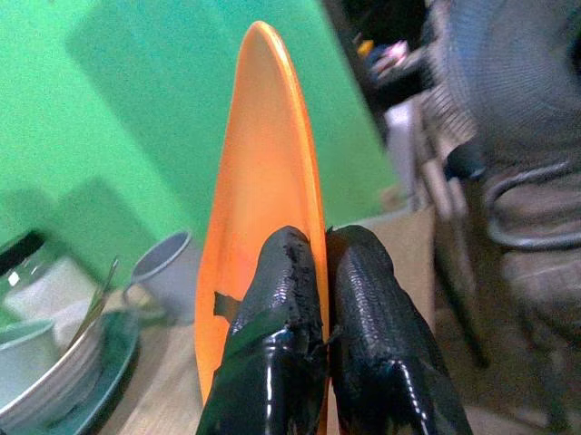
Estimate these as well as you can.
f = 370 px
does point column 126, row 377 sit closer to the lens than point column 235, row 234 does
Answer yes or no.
No.
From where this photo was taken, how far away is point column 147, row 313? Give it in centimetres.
About 49.2 centimetres.
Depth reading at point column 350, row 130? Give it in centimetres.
About 35.0 centimetres.
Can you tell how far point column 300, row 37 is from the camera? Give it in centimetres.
About 31.4 centimetres.
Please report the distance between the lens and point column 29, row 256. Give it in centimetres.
About 54.6 centimetres.
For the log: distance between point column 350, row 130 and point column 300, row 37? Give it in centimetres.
About 9.5 centimetres.
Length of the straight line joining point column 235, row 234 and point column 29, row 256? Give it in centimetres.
About 47.4 centimetres.
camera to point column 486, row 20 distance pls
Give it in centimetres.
About 51.2 centimetres.
